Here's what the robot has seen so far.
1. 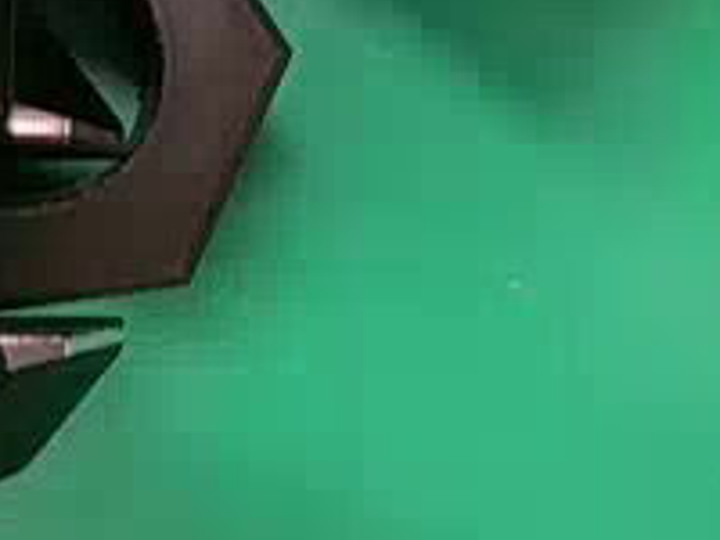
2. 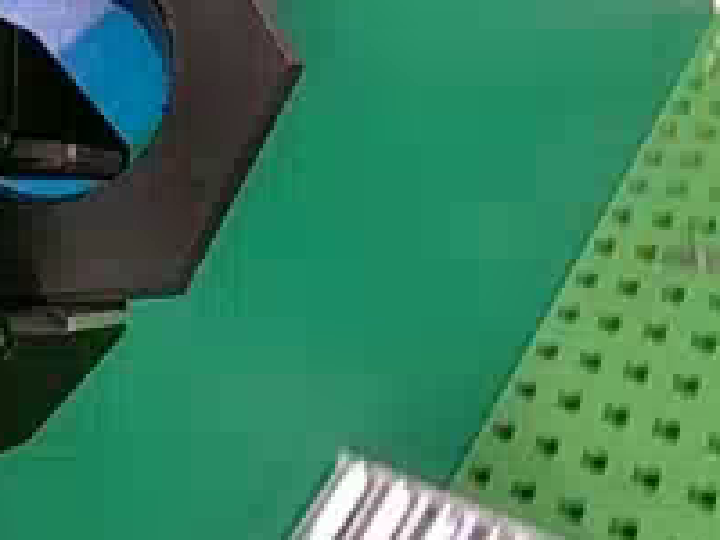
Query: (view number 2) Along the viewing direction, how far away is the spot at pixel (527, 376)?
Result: 78.4cm.
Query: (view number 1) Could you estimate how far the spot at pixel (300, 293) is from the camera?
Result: 21.8cm.
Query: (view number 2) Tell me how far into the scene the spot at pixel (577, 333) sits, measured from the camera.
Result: 79.1cm.
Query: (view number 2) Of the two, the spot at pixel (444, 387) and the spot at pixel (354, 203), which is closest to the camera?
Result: The spot at pixel (354, 203).
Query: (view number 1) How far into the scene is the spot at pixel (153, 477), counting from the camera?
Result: 21.3cm.
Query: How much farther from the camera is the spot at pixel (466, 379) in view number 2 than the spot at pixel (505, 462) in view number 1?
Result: 49.3cm.
